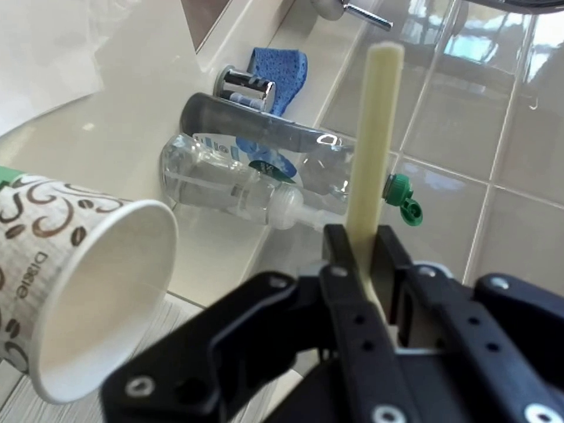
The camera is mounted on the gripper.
The wall tiles at (549, 141) is at a depth of 49.1 cm.
The range from the camera to the lettering at (32, 275) is 14.8 cm.
Of the two, the cup at (23, 241) and the spot at pixel (536, 34), the farther is the spot at pixel (536, 34).
Relative to the camera, the spot at pixel (439, 224) sits at a depth of 45.8 cm.
Between the spot at pixel (502, 189) and the spot at pixel (374, 151), the one that lies farther from the camera is the spot at pixel (502, 189).
